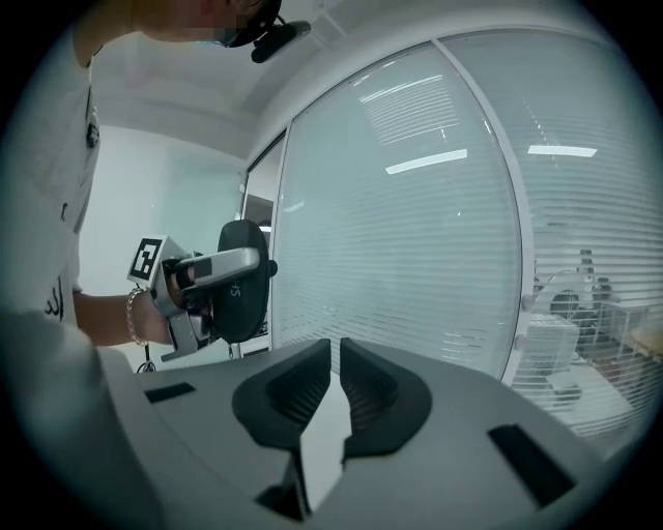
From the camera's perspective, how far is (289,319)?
2.604ft

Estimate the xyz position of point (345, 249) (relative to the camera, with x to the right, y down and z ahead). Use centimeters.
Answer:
(4.6, -4.7, 57.9)

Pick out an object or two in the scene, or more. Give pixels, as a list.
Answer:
- glass wall (414, 208)
- beaded bracelet (133, 316)

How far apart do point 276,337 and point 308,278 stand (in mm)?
495

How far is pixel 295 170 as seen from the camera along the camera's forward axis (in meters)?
0.833

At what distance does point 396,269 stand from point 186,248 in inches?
69.64

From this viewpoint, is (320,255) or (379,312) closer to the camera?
(379,312)

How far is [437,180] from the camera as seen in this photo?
0.370 metres

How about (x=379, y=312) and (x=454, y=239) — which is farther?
(x=379, y=312)

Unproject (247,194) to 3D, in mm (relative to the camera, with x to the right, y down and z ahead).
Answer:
(-988, -788, 1586)

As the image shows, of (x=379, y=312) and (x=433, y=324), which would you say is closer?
(x=433, y=324)

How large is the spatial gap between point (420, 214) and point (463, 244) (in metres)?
0.146

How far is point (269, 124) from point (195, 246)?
143.9cm

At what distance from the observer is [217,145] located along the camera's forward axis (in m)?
1.412

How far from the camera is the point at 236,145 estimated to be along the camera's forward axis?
5.013 ft

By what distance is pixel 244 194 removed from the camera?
1580 mm

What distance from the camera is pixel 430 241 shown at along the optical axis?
389 mm

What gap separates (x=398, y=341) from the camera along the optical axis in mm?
429
